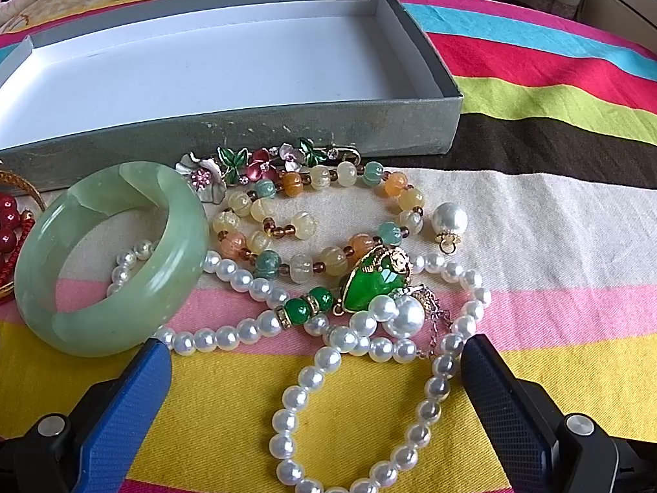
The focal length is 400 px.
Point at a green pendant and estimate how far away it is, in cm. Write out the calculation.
Location: (381, 271)
Endpoints: (361, 259), (381, 293)
Size in the image = √((381 − 361)² + (293 − 259)²) = 39 px
Physical size ≈ 1.3 cm
Distance from the camera = focal length × physical size ÷ size in the image = 400 × 1.3 ÷ 39 = 13.3 cm
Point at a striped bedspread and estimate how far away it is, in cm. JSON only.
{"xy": [633, 256], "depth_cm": 13.9}
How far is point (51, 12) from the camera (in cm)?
62.4
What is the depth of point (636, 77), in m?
0.26
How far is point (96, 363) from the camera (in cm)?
11.6
